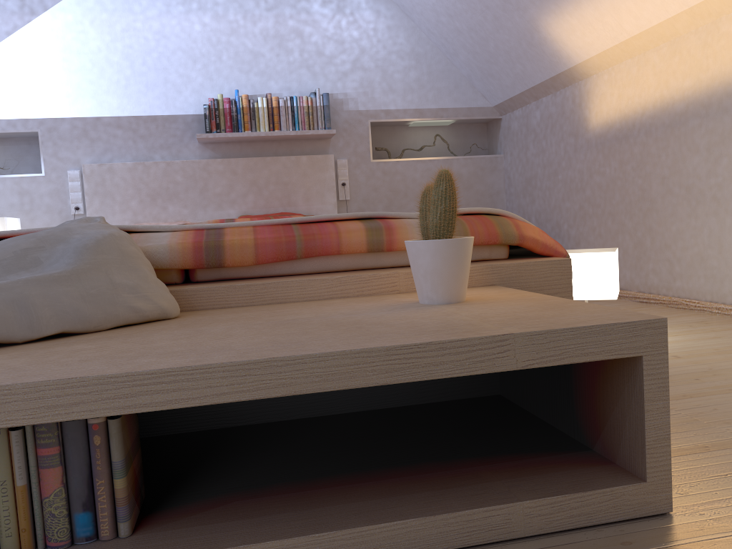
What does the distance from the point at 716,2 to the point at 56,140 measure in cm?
380

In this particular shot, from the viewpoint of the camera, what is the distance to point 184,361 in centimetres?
85

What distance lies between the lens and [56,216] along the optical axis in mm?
4171

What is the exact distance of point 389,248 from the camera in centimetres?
162

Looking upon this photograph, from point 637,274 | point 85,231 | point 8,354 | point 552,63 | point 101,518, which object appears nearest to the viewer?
point 101,518

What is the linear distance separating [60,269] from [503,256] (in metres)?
1.09

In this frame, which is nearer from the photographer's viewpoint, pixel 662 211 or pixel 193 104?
pixel 662 211

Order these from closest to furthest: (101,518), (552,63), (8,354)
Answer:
(101,518), (8,354), (552,63)

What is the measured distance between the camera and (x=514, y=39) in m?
3.82

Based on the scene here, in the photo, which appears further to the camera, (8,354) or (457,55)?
(457,55)

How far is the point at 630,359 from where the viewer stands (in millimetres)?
982

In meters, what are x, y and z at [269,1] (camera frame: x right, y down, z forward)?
(-0.66, -1.88, 4.36)

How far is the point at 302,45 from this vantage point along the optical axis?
4.43m

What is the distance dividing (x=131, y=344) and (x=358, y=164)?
12.0 feet

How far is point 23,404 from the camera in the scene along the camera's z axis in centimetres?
78

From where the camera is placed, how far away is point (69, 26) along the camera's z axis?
4118 millimetres

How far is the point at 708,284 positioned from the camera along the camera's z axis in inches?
110

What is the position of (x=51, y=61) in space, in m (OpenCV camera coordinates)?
(-2.04, -1.38, 4.11)

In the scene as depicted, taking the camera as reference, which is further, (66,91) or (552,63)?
(66,91)

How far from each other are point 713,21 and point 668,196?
0.77 metres

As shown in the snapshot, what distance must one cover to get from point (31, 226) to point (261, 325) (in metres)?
3.63

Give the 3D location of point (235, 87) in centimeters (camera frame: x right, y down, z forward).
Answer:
(-90, -128, 435)

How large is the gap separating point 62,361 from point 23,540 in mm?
243
